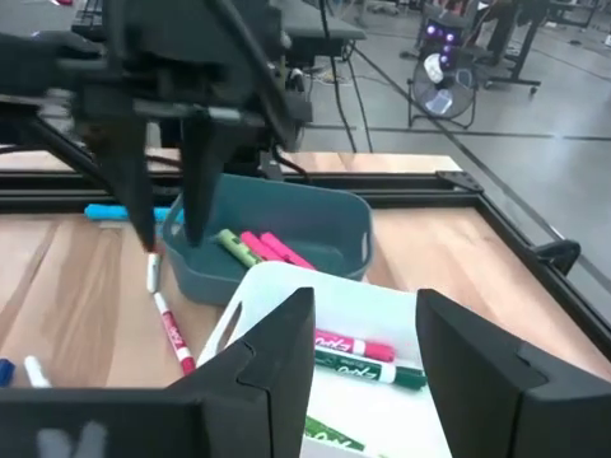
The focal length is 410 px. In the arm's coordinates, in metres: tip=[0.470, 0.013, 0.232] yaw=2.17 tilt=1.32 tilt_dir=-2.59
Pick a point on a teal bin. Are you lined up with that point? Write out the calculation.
Teal bin: at (299, 223)
Where the gripper would land if lowered straight down: below the picture
Gap right in the picture ≈ -0.012 m
Gap up in the picture ≈ 0.326 m
Picture right, in the arm's axes = (cos(yaw), sin(yaw)) = (cos(2.17), sin(2.17)) = (-0.564, 0.826)
Picture up, in the arm's axes = (-sin(yaw), cos(yaw)) = (-0.826, -0.564)
Move = gap right · picture right + gap up · picture up = -0.012 · (-0.564, 0.826) + 0.326 · (-0.826, -0.564) = (-0.263, -0.194) m
New position = tip + move = (0.470, 0.013) + (-0.263, -0.194) = (0.207, -0.181) m
Distance to move = √((-0.263)² + (-0.194)²) = 0.327 m
Lined up (within 0.02 m)? 0.327 ≥ 0.02, so no
